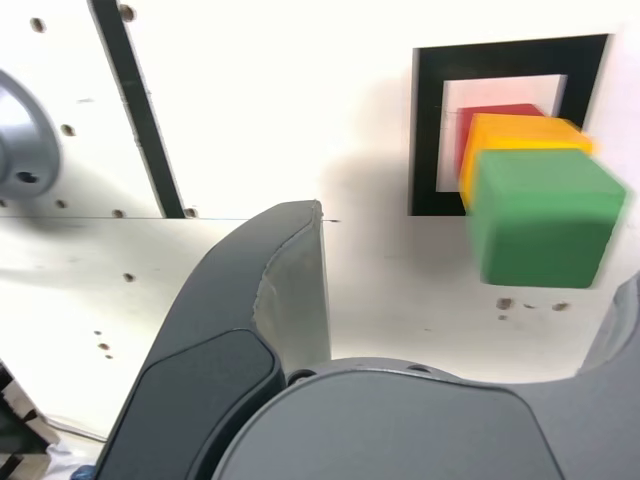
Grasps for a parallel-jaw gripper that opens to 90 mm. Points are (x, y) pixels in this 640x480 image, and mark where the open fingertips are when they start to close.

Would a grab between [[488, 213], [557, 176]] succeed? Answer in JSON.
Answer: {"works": false, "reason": "too_narrow"}

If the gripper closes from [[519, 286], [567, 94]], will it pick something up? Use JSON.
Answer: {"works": true}

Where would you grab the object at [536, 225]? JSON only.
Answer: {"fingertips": [[436, 200], [629, 185]]}

